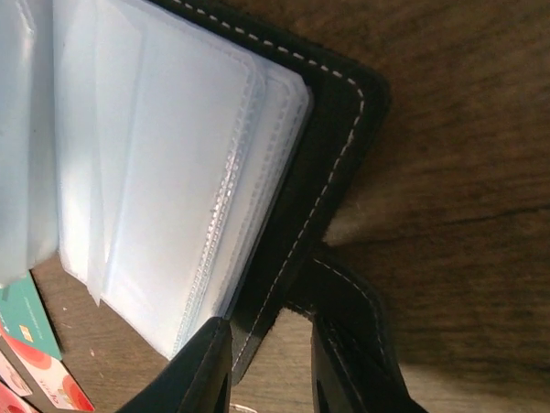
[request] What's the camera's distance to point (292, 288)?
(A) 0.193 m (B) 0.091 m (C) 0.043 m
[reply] B
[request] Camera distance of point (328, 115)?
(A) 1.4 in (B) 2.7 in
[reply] B
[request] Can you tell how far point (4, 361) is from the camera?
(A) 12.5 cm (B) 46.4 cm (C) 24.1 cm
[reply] C
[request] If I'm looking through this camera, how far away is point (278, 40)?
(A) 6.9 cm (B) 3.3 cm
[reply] A
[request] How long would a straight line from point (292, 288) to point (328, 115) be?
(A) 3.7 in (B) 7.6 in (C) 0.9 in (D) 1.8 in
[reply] D
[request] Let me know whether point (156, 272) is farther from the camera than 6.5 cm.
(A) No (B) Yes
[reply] B
